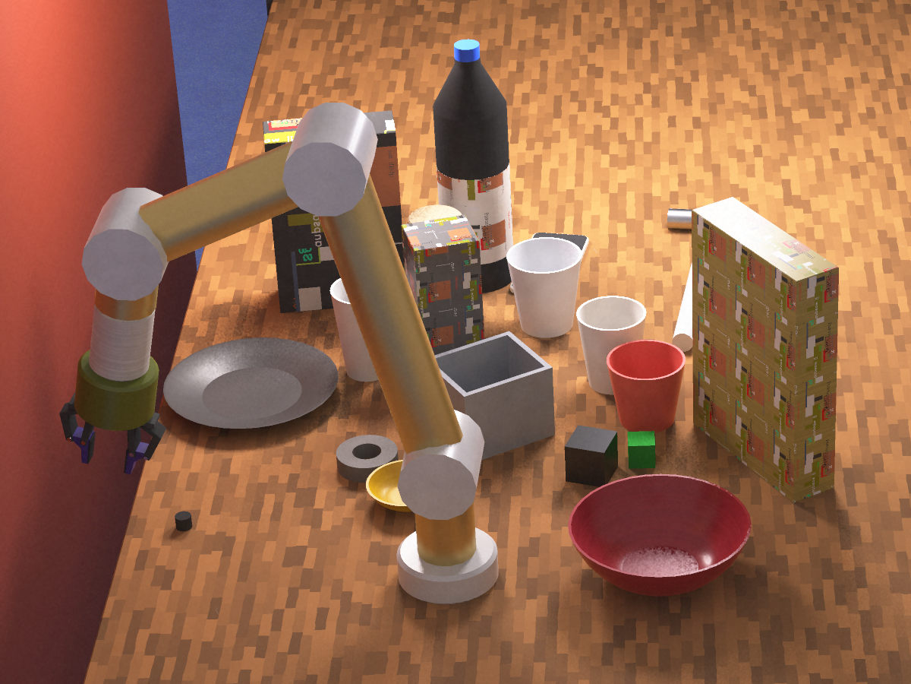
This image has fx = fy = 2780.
Judging by depth only, is the cup seen at (646, 383) nearer to the viewer than the surface at (620, 194)?
[A] Yes
[B] No
A
Judging by depth only, is the surface at (471, 290) nearer to the viewer than the surface at (173, 346)?
[A] No
[B] Yes
B
Judging by depth only, is the surface at (241, 204) nearer to the viewer than the plate seen at (250, 383)?
[A] No
[B] Yes
B
Judging by depth only, is the cap seen at (183, 520) nearer to the viewer than the surface at (203, 259)?
[A] Yes
[B] No
A
